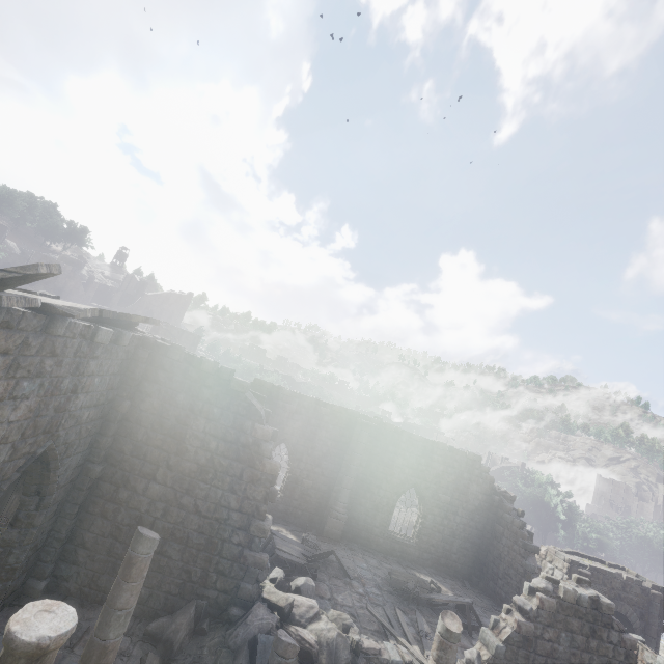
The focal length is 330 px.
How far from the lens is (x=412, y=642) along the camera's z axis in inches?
456

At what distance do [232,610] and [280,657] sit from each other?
303cm

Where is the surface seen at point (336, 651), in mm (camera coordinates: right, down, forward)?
(127, 8671, 9023)

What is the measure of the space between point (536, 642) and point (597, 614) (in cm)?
229

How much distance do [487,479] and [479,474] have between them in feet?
1.85

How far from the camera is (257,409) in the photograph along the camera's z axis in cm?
1006

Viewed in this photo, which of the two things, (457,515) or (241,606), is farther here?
(457,515)

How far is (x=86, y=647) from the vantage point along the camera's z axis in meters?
6.23

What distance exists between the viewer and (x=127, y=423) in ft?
31.4

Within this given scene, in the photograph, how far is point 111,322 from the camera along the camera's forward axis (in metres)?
8.86

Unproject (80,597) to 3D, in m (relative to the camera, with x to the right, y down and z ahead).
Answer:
(-6.58, 6.94, 8.69)

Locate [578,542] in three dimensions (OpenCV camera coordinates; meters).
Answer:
(43.12, 36.76, 58.09)

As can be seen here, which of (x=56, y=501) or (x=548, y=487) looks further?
(x=548, y=487)

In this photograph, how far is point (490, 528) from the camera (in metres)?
19.9

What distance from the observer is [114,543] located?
8.98 meters

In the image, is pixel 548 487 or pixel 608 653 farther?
pixel 548 487

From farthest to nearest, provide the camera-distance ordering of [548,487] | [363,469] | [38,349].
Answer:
[548,487]
[363,469]
[38,349]

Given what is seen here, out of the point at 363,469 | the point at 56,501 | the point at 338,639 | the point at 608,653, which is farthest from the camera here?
the point at 363,469

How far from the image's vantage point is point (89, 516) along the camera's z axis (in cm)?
902

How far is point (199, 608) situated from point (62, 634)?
7.15m

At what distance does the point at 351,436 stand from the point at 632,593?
19488 millimetres

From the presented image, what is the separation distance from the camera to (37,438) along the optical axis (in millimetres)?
6809

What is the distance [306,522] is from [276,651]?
1288cm
